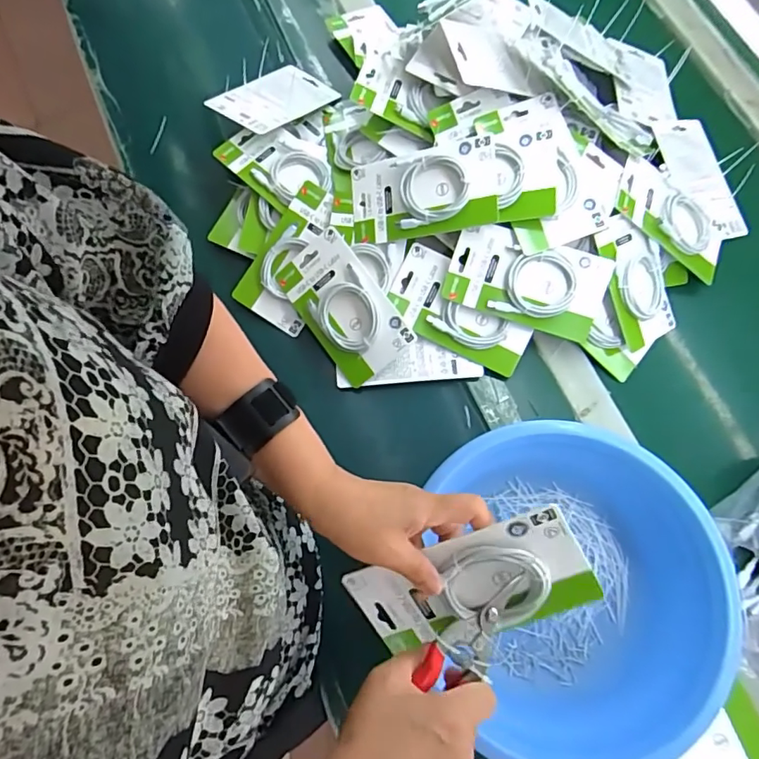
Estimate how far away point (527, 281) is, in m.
0.62
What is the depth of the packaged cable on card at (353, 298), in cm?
64.3
